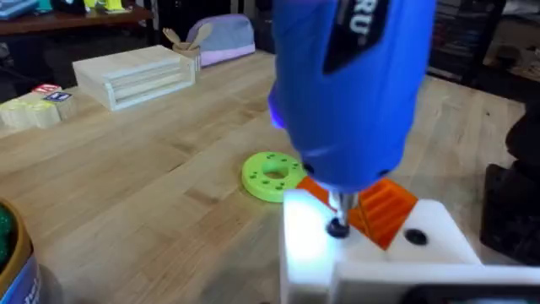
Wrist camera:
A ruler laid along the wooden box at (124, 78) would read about 21.5 centimetres.
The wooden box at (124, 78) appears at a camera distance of 55.1 centimetres.
